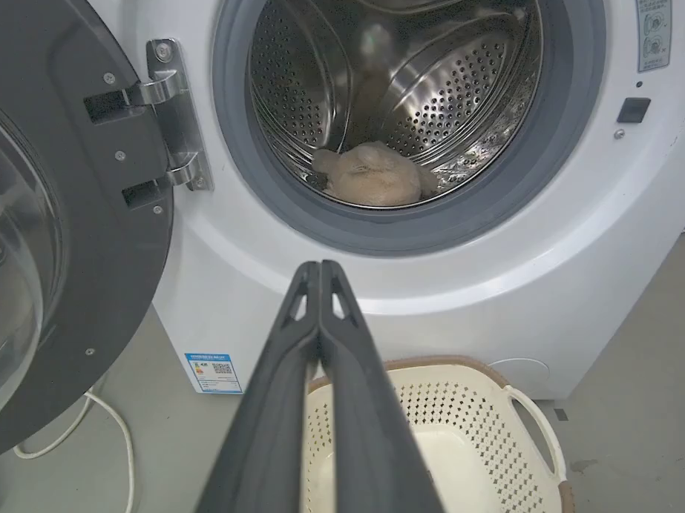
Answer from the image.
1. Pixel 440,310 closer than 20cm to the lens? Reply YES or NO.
NO.
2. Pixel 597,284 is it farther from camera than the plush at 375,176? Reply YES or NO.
NO.
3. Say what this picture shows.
A gripper points toward an open front-loading washing machine with a soft, pale item in its drum and a basket below.
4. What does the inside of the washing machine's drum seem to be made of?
It seems to be made of shiny metal with small holes in it.
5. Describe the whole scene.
A white front-loading washing machine stands on a grey floor with its round door swung open to the left, and a pale, soft item lies in the drum. A cream basket with holes and a brown rim sits in front of it, partly hidden by the dark gripper. A white cable lies on the floor at the lower left.
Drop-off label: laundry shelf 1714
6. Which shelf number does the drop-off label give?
Shelf 1714
